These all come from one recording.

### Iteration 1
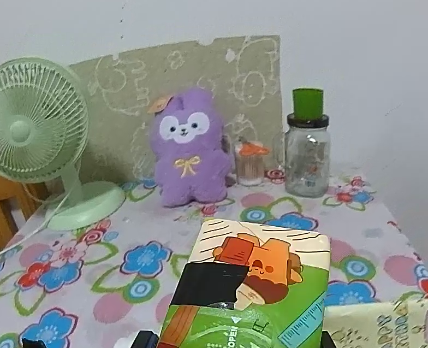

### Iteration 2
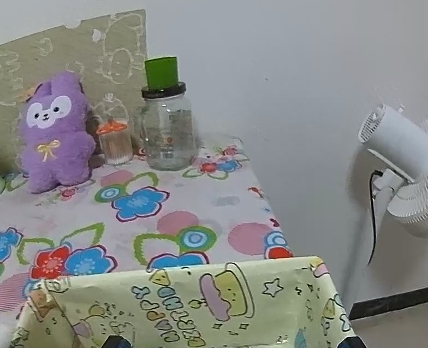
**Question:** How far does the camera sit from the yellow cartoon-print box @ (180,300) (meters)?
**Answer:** 0.206

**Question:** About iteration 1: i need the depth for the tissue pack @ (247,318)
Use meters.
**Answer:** 0.099

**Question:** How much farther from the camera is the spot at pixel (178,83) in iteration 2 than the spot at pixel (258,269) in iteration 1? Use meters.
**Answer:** 0.415

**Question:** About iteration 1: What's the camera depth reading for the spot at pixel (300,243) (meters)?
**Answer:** 0.119

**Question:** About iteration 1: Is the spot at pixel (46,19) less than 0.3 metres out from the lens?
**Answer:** No

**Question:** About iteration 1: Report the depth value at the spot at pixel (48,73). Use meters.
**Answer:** 0.451

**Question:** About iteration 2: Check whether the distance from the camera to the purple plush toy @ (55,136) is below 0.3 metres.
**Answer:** No

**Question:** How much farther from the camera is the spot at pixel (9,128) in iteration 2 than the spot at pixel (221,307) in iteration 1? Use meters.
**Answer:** 0.529

